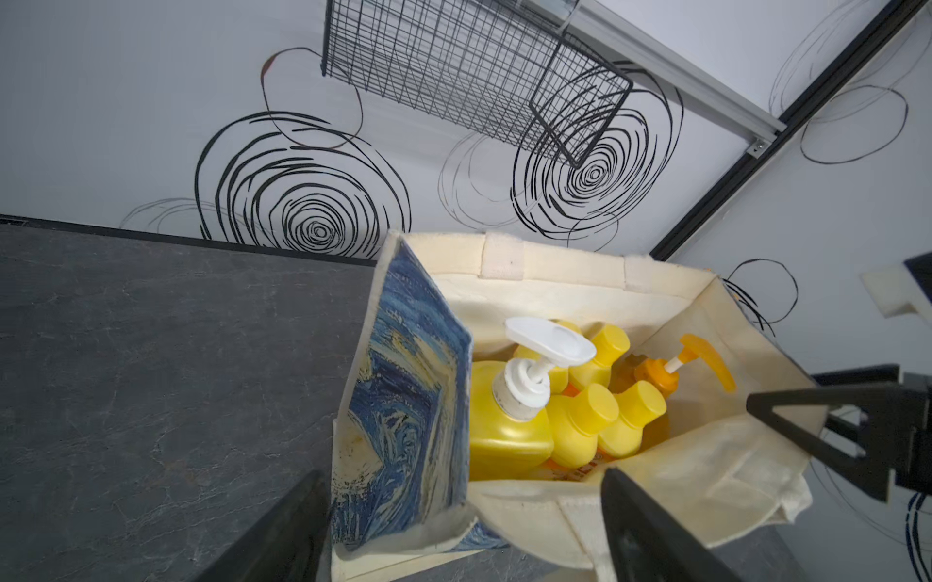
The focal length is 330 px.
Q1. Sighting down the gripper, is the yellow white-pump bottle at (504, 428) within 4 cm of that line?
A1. nope

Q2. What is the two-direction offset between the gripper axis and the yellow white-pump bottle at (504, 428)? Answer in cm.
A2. right 2.8; down 8.4

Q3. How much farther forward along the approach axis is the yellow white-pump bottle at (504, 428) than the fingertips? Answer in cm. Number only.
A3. 9.4

